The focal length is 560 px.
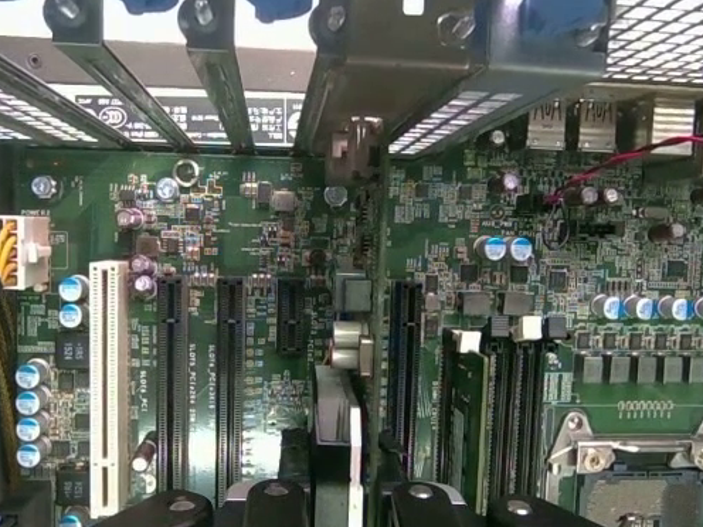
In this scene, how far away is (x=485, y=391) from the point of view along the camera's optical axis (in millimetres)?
177

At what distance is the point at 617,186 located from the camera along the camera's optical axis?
211mm

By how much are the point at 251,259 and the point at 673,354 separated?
0.162 meters

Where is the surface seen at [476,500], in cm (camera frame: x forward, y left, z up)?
(19.4, -4.3, -8.2)

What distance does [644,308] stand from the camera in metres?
0.206

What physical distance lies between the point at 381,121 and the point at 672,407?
0.167 meters

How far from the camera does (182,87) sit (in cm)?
11.3

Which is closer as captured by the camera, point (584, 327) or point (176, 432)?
point (176, 432)

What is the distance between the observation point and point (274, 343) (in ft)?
0.643

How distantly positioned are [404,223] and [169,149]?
0.281 feet

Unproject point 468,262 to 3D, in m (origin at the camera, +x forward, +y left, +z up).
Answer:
(0.204, -0.042, 0.000)

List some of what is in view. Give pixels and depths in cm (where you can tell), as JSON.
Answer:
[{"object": "green motherboard", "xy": [258, 210], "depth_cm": 19.3}, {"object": "gpu", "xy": [338, 422]}]

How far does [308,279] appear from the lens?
0.645 ft

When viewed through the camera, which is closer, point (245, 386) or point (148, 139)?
point (148, 139)

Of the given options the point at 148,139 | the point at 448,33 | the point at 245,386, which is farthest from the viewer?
the point at 245,386

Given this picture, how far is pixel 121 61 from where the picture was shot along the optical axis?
9.4cm

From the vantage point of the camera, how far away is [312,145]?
0.175 m

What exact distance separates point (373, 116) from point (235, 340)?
0.099 m
